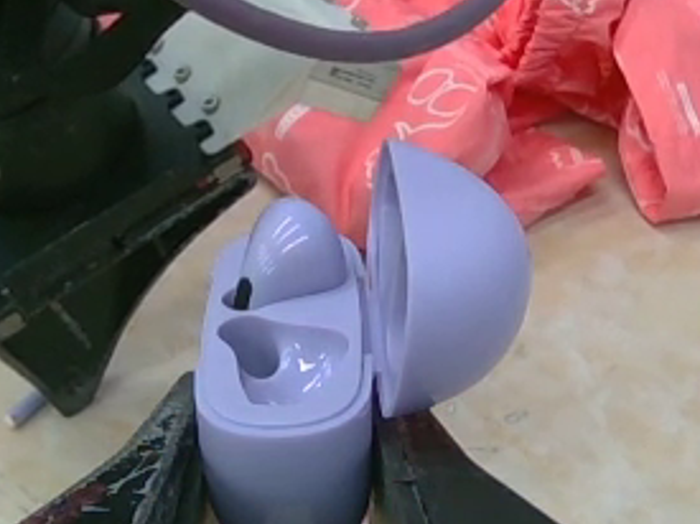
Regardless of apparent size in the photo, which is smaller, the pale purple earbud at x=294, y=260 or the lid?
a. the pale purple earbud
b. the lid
a
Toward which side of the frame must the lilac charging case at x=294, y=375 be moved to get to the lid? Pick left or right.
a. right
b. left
a
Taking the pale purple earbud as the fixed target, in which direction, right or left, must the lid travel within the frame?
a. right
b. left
b
